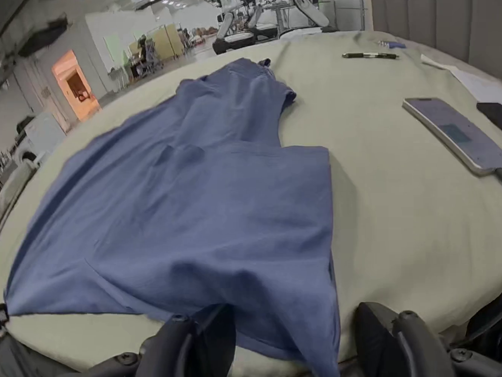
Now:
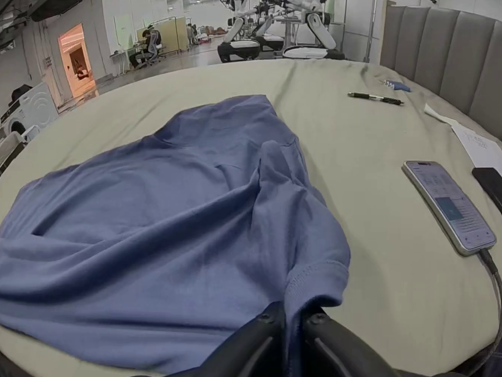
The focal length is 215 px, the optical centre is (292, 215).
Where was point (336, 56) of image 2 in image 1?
[330, 31]
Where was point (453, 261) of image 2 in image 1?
[469, 182]
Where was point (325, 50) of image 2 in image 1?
[319, 28]
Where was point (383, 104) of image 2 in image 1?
[379, 60]
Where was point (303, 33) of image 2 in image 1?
[294, 16]
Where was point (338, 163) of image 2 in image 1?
[336, 108]
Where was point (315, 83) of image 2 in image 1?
[309, 52]
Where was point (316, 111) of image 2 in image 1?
[312, 73]
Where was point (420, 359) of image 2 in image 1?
[450, 280]
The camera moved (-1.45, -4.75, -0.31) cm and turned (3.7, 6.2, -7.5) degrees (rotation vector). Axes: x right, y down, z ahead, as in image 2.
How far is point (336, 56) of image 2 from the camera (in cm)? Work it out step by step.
Match in image 1: (330, 31)
Lens distortion: too large to triangulate
Depth ≈ 198.2 cm
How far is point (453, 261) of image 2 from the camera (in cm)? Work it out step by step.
Match in image 1: (469, 182)
Lens distortion: too large to triangulate
Depth ≈ 17.7 cm
